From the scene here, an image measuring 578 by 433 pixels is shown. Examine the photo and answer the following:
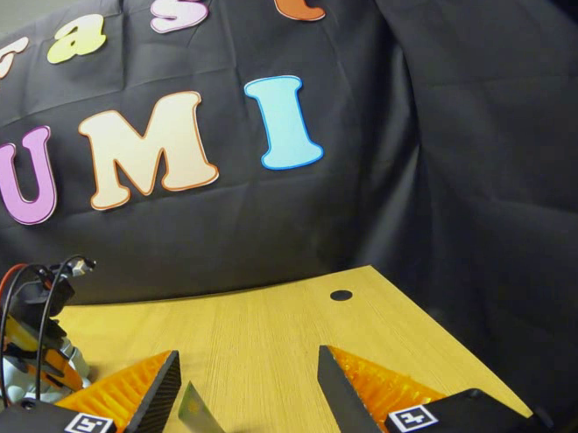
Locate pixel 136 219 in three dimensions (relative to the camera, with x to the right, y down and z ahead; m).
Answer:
(-0.390, 0.006, 0.645)

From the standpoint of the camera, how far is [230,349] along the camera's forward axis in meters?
0.479

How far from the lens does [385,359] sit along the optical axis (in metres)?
0.403

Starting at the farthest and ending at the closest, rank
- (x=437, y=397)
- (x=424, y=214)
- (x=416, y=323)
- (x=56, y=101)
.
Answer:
1. (x=424, y=214)
2. (x=56, y=101)
3. (x=416, y=323)
4. (x=437, y=397)

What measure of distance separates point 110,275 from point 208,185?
0.398 meters

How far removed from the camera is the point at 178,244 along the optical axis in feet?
2.223

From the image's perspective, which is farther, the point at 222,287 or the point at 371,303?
the point at 222,287

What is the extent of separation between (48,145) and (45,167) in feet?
0.264

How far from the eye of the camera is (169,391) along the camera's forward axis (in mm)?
103

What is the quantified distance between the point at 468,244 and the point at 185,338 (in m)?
0.810

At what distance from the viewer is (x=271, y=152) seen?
704 mm

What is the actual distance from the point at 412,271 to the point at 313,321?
18.71 inches

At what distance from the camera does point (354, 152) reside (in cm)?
74.9

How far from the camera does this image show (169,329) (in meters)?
0.551

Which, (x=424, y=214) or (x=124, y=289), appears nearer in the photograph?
(x=124, y=289)

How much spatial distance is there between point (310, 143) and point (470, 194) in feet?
1.594

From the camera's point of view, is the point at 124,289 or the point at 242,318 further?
the point at 124,289

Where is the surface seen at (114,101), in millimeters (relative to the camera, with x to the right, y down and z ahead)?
(-461, -375, 600)

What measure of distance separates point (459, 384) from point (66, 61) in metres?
1.295

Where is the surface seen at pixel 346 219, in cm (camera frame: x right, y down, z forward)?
(16.1, 0.7, 77.6)

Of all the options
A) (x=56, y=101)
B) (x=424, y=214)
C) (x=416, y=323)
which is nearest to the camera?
(x=416, y=323)

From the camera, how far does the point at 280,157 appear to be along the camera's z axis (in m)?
0.710

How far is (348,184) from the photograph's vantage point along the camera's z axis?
75.8 cm
